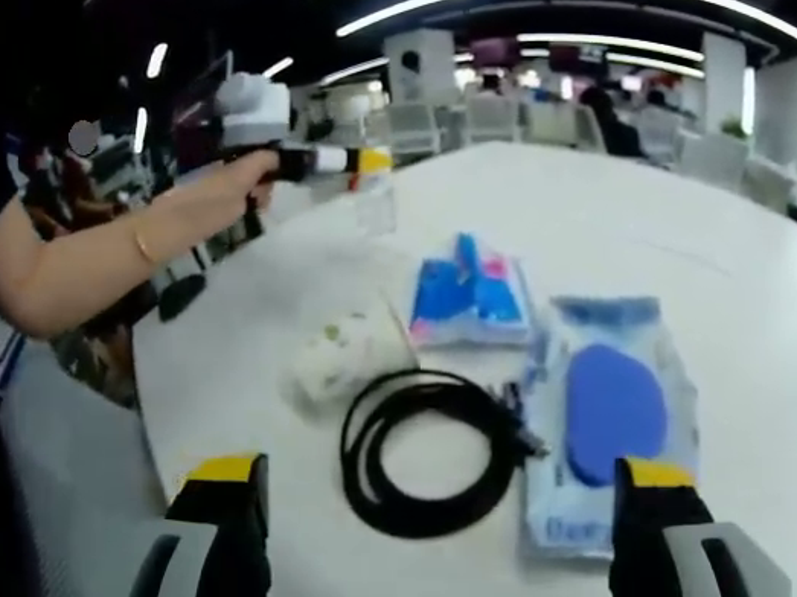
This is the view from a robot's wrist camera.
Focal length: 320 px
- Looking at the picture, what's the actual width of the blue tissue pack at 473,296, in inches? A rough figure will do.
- 4 inches
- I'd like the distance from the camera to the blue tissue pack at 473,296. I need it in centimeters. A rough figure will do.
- 27 centimeters
